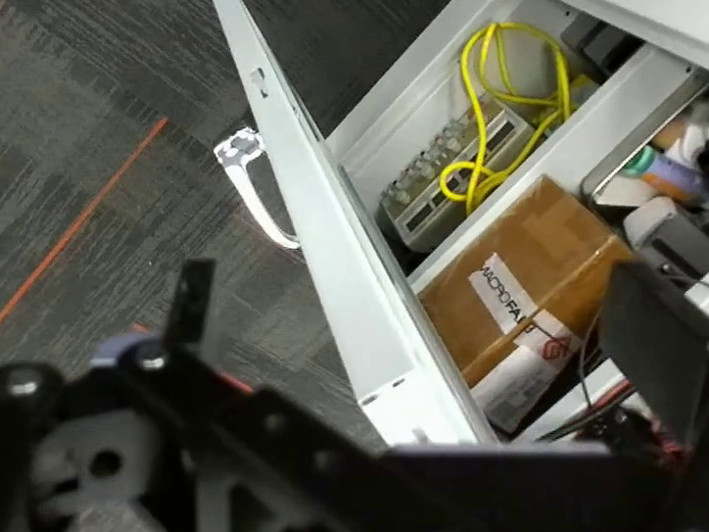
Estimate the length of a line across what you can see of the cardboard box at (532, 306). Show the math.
Actual span ≈ 19.4 cm
Edges: (472, 244), (576, 351)
Span in pixels = √((576 − 472)² + (351 − 244)²) = 149 px
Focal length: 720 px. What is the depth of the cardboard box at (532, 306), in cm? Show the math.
Depth = focal length × actual span / span in pixels = 720 × 19.4 / 149 = 93.7 cm
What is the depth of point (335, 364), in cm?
162.2
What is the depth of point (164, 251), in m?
1.40
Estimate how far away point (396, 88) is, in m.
1.27
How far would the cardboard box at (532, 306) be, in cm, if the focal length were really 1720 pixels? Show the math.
Depth = focal length × actual span / span in pixels = 1720 × 19.4 / 149 = 223.9 cm
